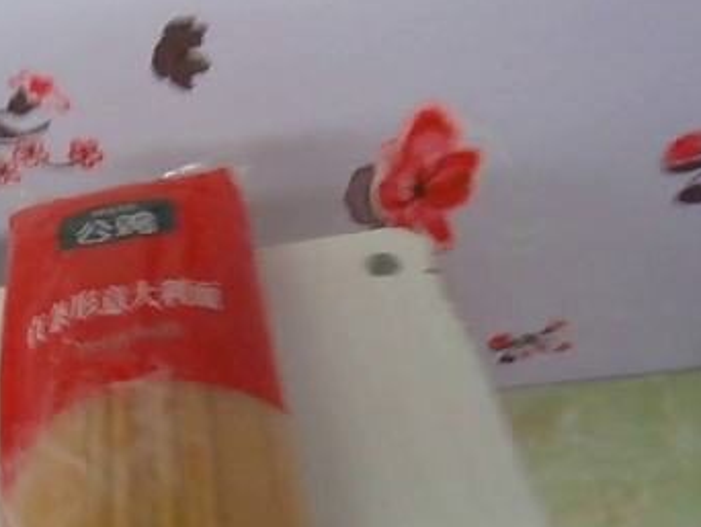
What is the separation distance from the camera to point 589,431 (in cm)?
65.9

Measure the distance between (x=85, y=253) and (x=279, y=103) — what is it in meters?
0.25

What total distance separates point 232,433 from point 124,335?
0.04 meters

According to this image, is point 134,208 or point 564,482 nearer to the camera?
point 134,208

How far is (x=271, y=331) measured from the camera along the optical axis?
0.26 meters

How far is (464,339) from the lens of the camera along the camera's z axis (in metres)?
0.27

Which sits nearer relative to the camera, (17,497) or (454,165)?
(17,497)

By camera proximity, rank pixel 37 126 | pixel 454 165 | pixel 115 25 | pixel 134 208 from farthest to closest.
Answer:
1. pixel 454 165
2. pixel 37 126
3. pixel 115 25
4. pixel 134 208

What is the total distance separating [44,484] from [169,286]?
7.1 cm

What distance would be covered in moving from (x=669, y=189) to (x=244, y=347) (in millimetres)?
425

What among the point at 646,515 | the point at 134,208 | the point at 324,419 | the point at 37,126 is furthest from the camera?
the point at 646,515

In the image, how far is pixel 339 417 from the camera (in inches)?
9.48

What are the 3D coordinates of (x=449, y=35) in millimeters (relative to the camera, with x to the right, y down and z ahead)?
(53, -125, 467)

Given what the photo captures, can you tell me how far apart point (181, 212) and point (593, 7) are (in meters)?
0.30

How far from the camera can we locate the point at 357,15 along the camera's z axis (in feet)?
1.48

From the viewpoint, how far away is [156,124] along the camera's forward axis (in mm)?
474

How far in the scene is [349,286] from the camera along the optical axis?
28.3cm

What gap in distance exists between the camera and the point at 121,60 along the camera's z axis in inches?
17.51

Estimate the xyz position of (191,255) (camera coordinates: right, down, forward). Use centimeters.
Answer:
(-5.0, -0.2, 24.8)

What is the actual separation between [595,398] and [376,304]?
0.46m

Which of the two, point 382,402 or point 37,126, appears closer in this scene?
point 382,402

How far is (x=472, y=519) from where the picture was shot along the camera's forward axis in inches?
8.52

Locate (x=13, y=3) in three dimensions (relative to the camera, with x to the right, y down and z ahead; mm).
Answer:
(-176, -136, 414)
